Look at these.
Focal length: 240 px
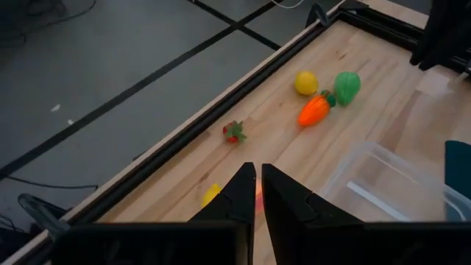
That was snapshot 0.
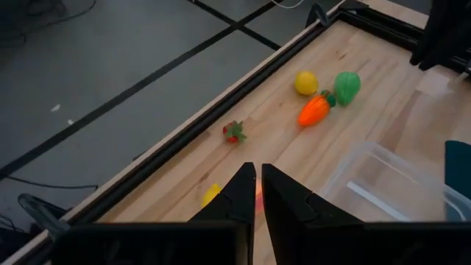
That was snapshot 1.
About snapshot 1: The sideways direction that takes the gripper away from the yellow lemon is left.
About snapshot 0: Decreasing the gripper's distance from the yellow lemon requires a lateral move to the right.
